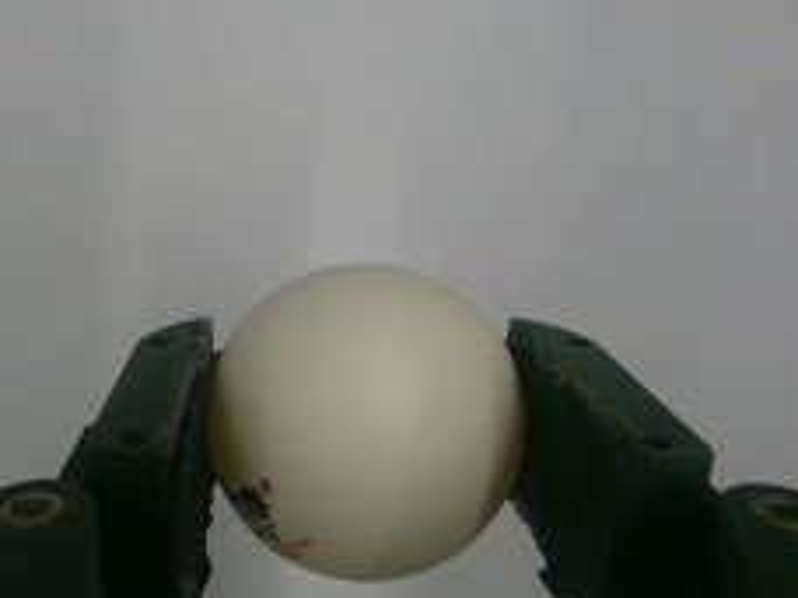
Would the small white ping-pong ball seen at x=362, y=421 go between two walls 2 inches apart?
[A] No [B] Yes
B
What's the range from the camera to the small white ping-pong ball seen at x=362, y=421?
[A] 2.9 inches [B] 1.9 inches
A
